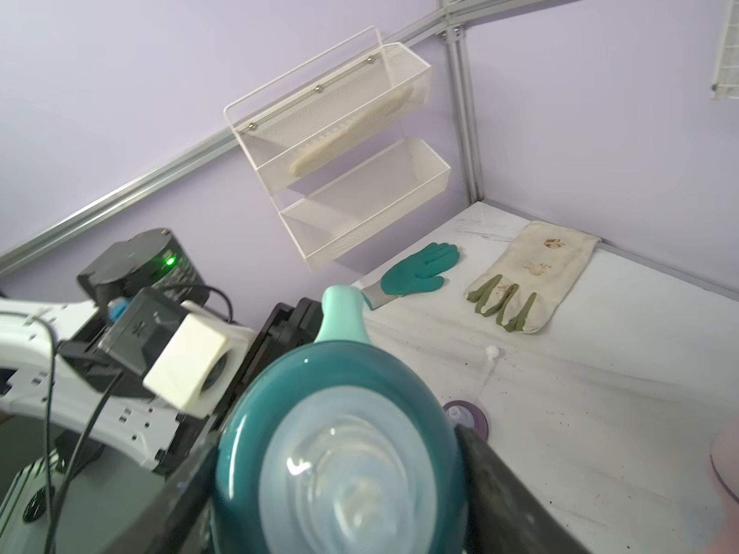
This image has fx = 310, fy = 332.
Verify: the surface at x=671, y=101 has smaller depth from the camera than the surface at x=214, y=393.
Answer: no
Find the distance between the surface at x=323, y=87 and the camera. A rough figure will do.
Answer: 57 centimeters
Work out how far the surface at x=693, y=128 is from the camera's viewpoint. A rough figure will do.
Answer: 44 centimeters
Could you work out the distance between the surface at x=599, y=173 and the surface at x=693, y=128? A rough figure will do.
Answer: 13 centimeters
